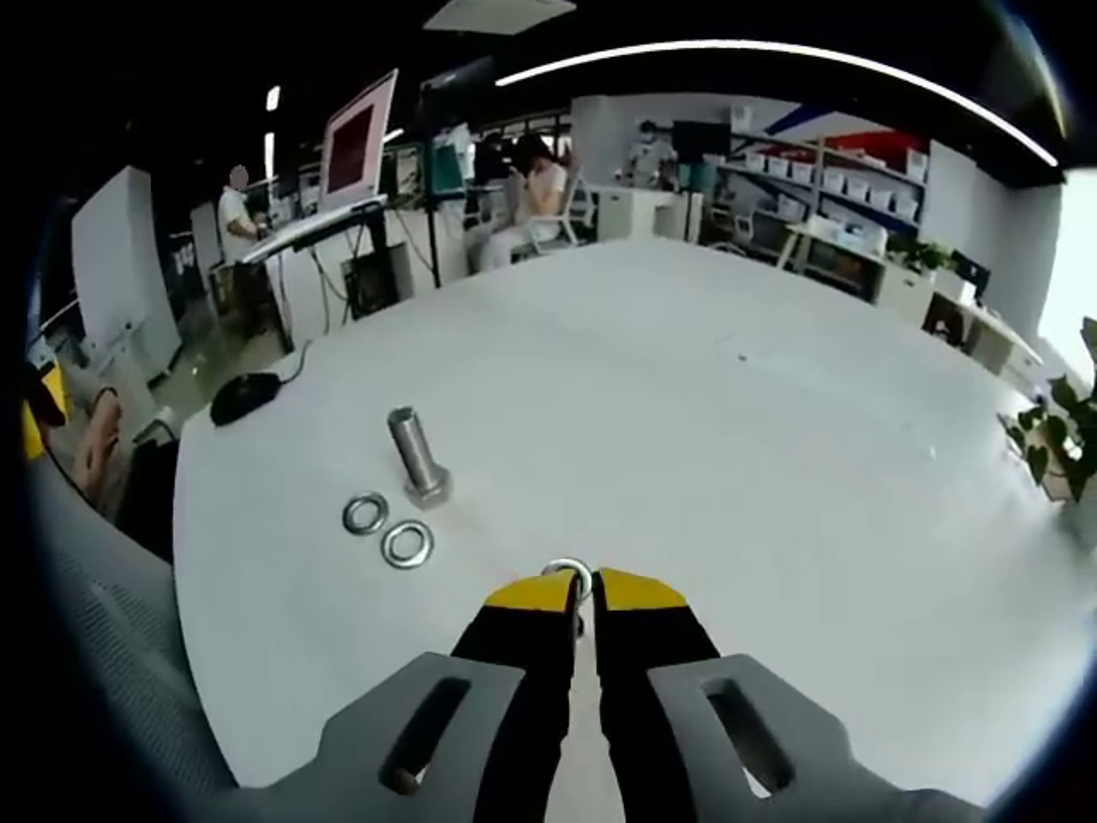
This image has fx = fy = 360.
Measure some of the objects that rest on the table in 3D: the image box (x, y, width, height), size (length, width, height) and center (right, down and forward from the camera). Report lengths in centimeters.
- silver metal bolt: [387, 406, 66, 105], [3.0, 1.9, 6.7], [-8.0, 3.2, 21.5] cm

